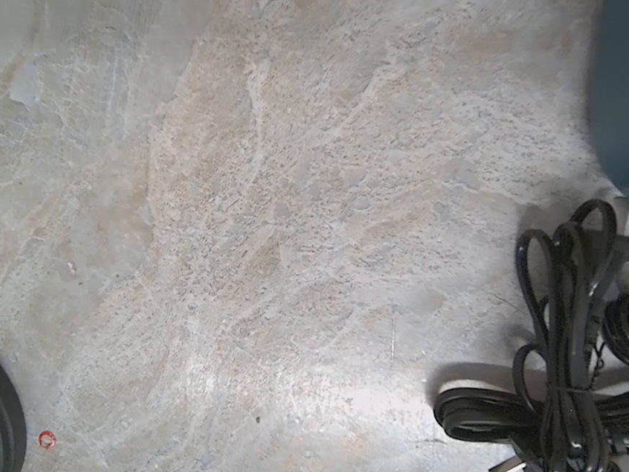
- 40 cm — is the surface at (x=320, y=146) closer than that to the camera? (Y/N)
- Y
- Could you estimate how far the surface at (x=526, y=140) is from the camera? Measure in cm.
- 21.5 cm
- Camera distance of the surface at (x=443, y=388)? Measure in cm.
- 23.8 cm
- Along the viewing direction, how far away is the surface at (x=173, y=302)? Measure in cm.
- 22.4 cm
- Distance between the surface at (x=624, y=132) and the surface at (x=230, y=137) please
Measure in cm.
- 14.7 cm
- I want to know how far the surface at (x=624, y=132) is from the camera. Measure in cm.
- 18.5 cm
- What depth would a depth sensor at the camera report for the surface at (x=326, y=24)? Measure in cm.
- 20.1 cm
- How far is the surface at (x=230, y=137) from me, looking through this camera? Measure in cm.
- 20.9 cm
